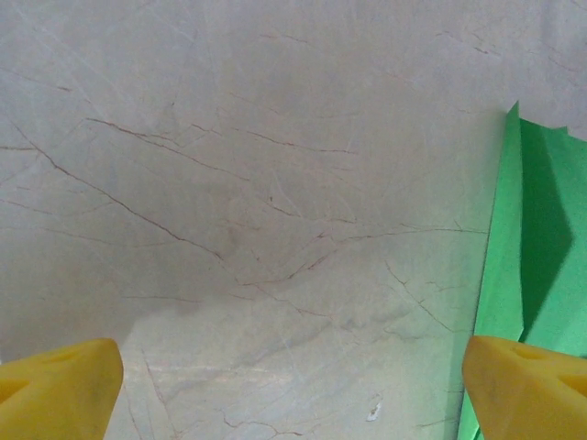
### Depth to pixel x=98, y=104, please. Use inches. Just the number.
3.9

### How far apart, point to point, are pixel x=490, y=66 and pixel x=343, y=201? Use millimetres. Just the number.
97

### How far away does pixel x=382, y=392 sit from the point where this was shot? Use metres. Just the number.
0.163

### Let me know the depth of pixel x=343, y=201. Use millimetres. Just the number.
138

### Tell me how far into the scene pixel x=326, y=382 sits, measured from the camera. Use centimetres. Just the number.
14.8

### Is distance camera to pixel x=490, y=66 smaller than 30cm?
yes

